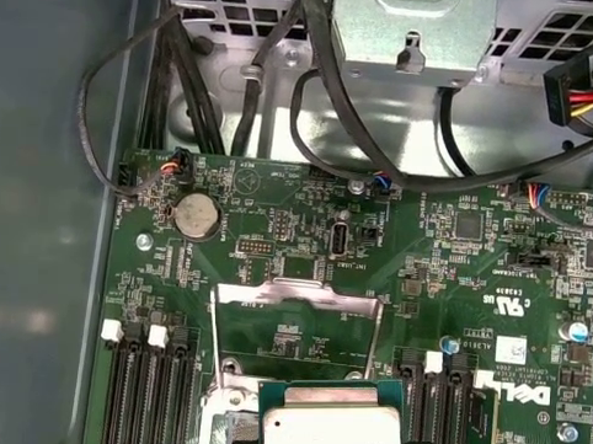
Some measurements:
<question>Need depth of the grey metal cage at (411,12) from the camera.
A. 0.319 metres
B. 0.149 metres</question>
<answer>B</answer>
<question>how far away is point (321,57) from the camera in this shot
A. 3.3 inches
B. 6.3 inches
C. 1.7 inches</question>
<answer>B</answer>
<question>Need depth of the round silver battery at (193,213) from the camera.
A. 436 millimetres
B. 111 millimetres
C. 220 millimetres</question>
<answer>C</answer>
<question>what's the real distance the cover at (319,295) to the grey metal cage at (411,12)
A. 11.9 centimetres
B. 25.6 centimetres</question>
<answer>A</answer>
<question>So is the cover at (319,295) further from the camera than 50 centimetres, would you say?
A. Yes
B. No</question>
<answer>B</answer>
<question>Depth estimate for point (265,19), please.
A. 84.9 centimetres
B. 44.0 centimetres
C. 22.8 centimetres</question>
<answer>C</answer>
